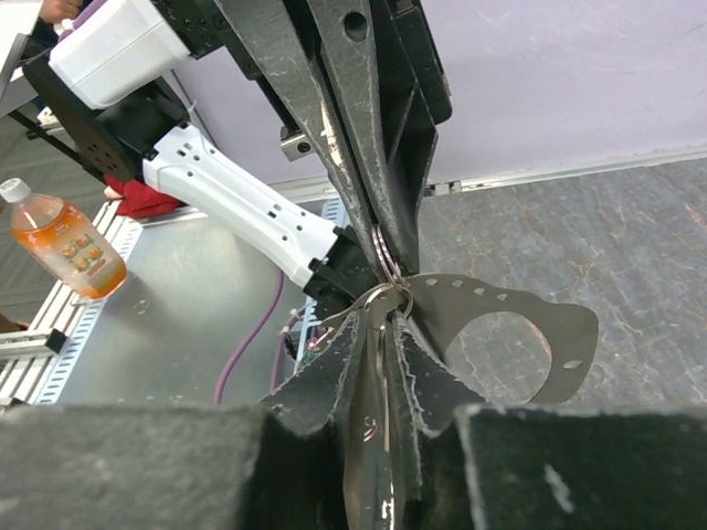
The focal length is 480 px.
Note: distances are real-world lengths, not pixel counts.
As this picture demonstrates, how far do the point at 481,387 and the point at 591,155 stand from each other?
1.470ft

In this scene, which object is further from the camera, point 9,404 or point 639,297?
point 9,404

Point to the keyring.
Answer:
[404,289]

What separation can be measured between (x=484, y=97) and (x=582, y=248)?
0.857 ft

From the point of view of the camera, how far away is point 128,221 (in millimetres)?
880

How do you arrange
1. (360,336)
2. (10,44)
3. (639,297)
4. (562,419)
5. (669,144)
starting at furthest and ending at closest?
(669,144) → (639,297) → (10,44) → (360,336) → (562,419)

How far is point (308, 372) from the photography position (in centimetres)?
9.5

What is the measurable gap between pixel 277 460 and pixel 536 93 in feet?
2.38

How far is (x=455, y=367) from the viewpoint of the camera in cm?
52.7

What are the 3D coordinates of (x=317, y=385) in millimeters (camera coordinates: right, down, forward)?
(-6, 22, 88)

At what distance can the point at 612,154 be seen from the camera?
28.56 inches

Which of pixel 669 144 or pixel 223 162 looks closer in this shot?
pixel 223 162

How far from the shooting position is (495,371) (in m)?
0.51

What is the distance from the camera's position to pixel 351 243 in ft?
1.59

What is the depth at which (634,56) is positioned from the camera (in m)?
0.61

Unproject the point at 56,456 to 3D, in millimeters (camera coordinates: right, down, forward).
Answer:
(-20, 13, 33)

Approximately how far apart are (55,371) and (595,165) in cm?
82.6

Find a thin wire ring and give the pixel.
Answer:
[383, 253]

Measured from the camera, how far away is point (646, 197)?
60.3 centimetres
